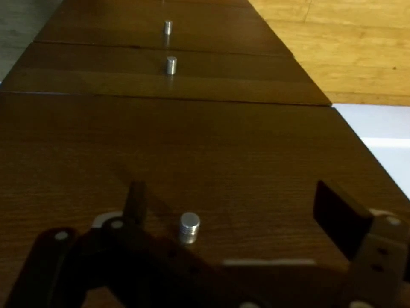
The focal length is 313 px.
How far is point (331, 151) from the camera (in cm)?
27.7
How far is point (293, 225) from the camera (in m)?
0.21
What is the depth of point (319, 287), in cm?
8.5
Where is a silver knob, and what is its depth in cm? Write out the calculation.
Position in the image: (189, 226)
Edge pixels: (188, 245), (190, 212)
Size in the image = √((190 - 188)² + (245 - 212)²) = 33 px
True size ≈ 2.0 cm
Distance from the camera = focal length · true size / size in the image = 313 · 2.0 / 33 = 19.0 cm
